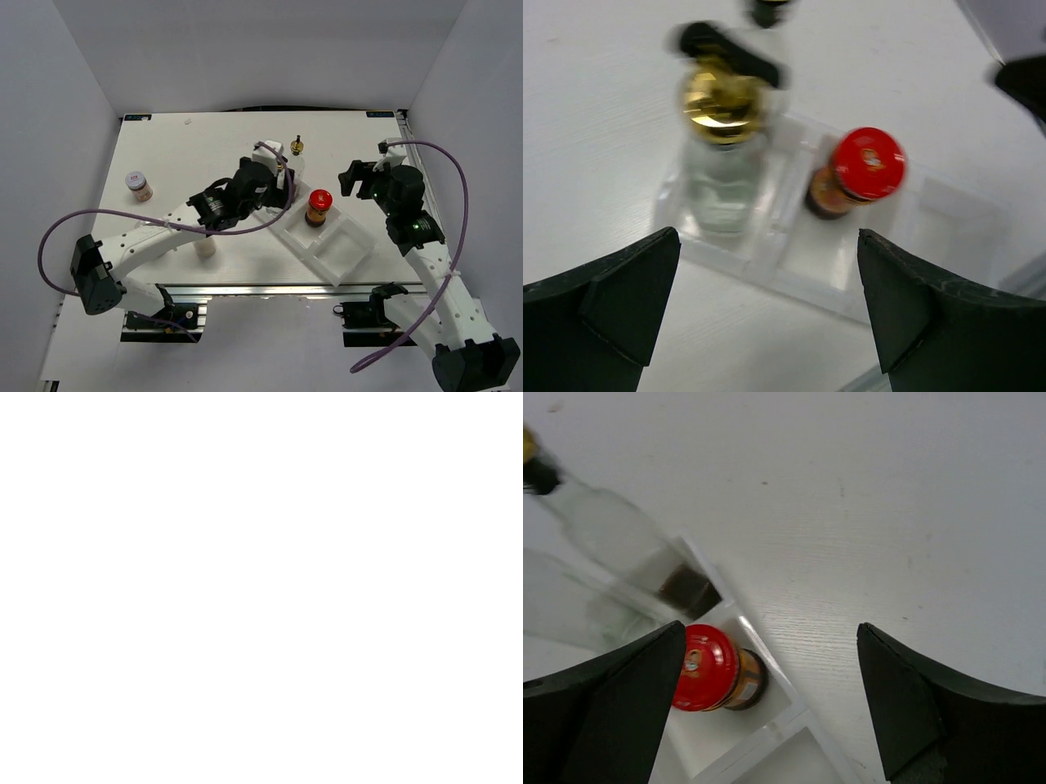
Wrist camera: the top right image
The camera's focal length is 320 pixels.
(1) Camera-wise, pixel (601, 82) or pixel (944, 66), which is closer?
Solution: pixel (601, 82)
(2) Which has more distance from the camera: the counter at (603, 98) or pixel (938, 325)?
Solution: counter at (603, 98)
(3) Estimate how far from the lens pixel (844, 62) is. Report lengths in millimeters. Just the number.
Solution: 461
(4) depth from camera for pixel (798, 228)
Report lengths in millimeters. Just the number.
Solution: 393
(5) Which of these two is further from the camera: pixel (594, 336), pixel (686, 262)?
Solution: pixel (686, 262)
(6) Pixel (601, 82) from the counter at (603, 98), distance? Report lengths in millimeters. Just the number.
Solution: 22
(7) dist pixel (686, 262) to pixel (594, 336)? Report lengths in millimeters. Just the number.
Solution: 289
